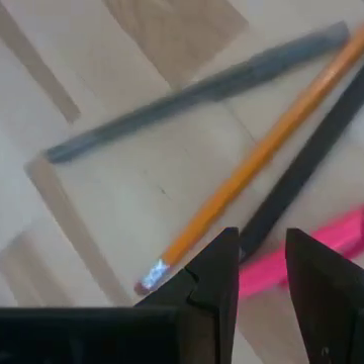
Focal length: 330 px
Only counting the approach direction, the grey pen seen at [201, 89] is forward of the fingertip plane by 61 millimetres.
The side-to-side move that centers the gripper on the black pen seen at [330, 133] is 30 millimetres right.
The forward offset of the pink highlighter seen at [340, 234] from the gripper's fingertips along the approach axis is 15 millimetres.
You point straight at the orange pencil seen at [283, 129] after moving 12 millimetres right and 28 millimetres up.
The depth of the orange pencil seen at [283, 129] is 139 millimetres.
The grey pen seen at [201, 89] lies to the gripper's left.
